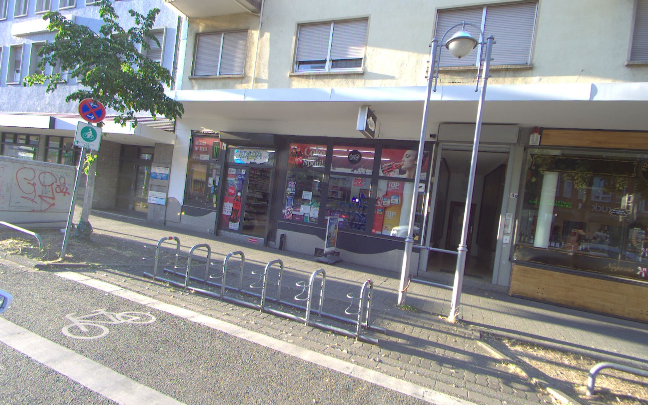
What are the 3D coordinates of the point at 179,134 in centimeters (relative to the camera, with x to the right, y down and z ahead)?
(-505, -257, 1151)

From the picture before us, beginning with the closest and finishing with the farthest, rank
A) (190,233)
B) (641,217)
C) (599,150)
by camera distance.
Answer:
(599,150)
(190,233)
(641,217)

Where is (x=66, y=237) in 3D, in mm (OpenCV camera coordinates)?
(-6008, 566, 7718)

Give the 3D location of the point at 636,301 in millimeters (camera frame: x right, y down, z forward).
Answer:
(6123, 1695, 6550)

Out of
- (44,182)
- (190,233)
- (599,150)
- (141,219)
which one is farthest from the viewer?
(141,219)

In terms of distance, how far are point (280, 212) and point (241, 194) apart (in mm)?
1588

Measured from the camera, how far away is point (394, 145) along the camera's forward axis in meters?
8.56

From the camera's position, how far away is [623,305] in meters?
6.64

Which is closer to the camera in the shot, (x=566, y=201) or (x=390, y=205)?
(x=390, y=205)

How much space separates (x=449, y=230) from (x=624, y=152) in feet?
23.6

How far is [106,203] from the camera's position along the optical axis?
1366 centimetres

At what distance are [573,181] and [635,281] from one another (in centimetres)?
807

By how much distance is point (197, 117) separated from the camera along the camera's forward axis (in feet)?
35.9

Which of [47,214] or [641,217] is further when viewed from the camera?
[641,217]

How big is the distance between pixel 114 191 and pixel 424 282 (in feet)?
42.4

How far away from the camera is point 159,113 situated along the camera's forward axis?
6518 mm

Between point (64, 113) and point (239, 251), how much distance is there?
11213mm

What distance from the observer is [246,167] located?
10385 millimetres

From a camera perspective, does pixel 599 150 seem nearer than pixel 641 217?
Yes

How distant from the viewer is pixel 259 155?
1020 centimetres

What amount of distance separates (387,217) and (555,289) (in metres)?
3.93

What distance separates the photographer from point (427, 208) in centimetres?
819

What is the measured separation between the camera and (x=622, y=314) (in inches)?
261
